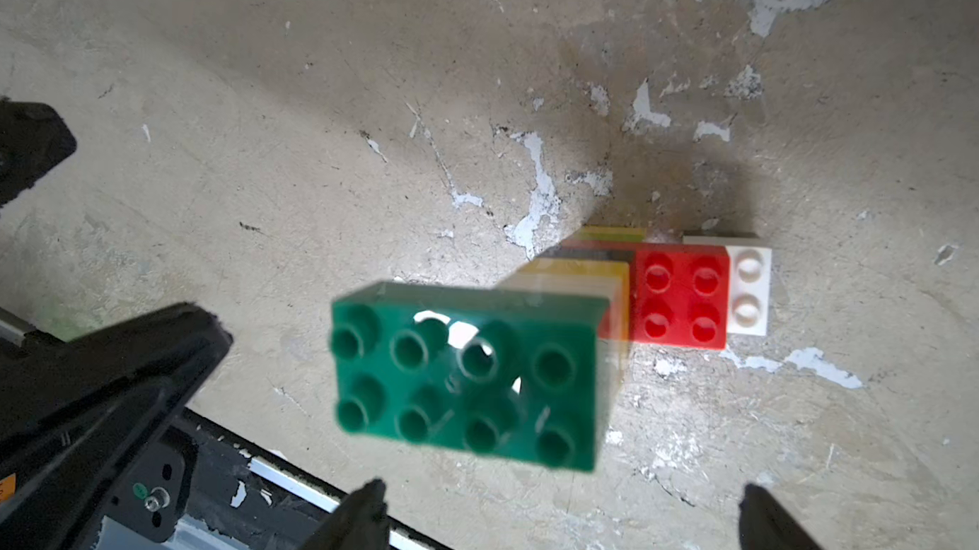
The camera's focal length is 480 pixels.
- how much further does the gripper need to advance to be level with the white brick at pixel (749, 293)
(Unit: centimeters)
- Still 9.4 cm.
